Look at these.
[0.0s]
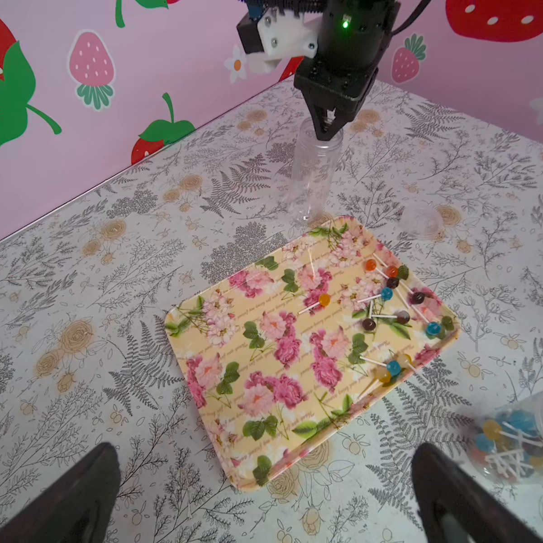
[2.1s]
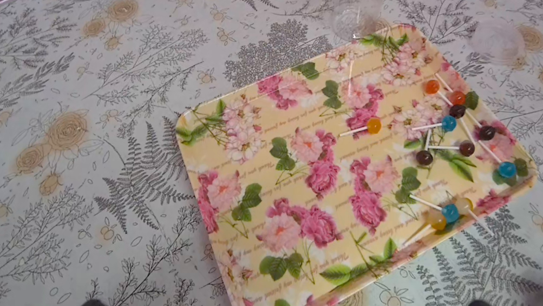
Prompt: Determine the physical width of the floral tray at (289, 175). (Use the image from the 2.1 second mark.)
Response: About 0.293 m

